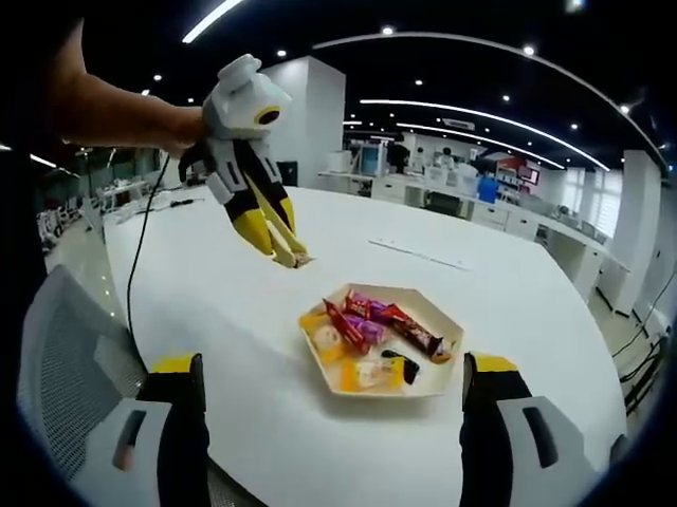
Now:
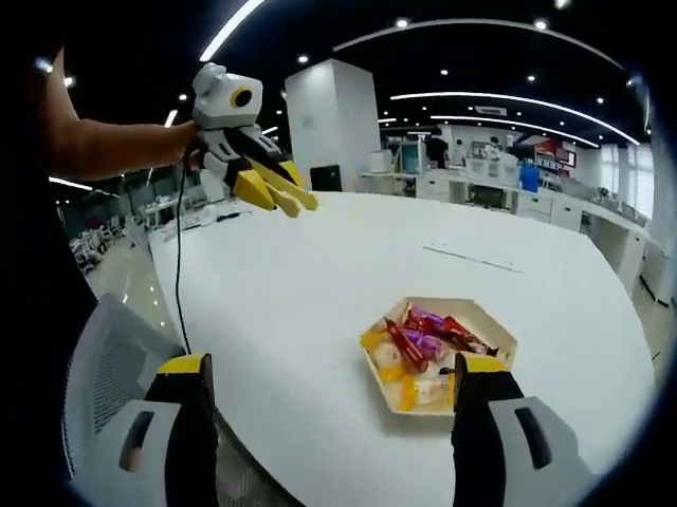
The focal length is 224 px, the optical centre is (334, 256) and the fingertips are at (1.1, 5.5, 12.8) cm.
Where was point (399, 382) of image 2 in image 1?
[339, 364]
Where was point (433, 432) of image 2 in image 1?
[378, 414]
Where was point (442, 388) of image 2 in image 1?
[385, 370]
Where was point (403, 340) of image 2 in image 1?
[343, 323]
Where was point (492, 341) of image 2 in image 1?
[436, 330]
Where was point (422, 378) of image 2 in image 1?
[364, 360]
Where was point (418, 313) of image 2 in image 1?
[360, 299]
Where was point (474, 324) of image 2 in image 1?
[418, 313]
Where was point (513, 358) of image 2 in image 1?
[459, 346]
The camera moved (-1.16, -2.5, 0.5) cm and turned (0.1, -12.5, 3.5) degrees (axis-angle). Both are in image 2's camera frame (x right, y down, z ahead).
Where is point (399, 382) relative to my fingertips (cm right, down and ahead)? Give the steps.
Match in image 1: (339, 364)
Lens distortion: too large to triangulate
Estimated depth ≈ 22.1 cm
Right of the camera ≈ 7.5 cm
Down from the camera ≈ 14.6 cm
From the fingertips = (right, down, depth) − fingertips = (7.5, 14.6, 22.1) − (1.1, 5.5, 12.8) = (6.4, 9.1, 9.3) cm
Between the fingers? no
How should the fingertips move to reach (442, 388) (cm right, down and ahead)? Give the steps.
Match in image 1: (385, 370)
Lens distortion: too large to triangulate
Estimated depth ≈ 19.0 cm
Right of the camera ≈ 11.7 cm
Down from the camera ≈ 14.2 cm
From the fingertips = (right, down, depth) − fingertips = (11.7, 14.2, 19.0) − (1.1, 5.5, 12.8) = (10.6, 8.7, 6.2) cm
Between the fingers? no
